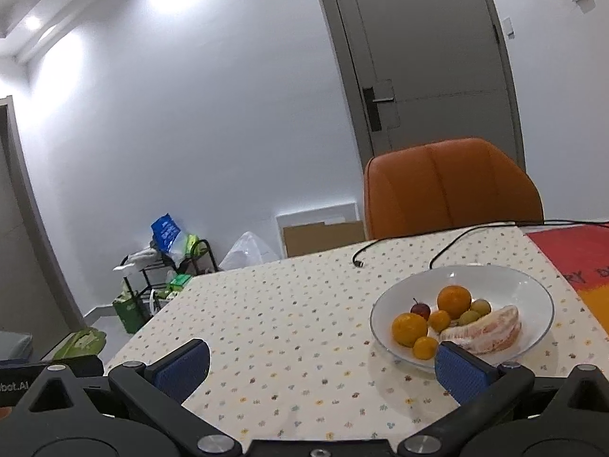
width across the small yellow fruit seen at (408,326) (m): 0.04
estimated depth of the small yellow fruit seen at (408,326) (m): 0.36
the large orange seen at (455,299) depth value (m): 0.39
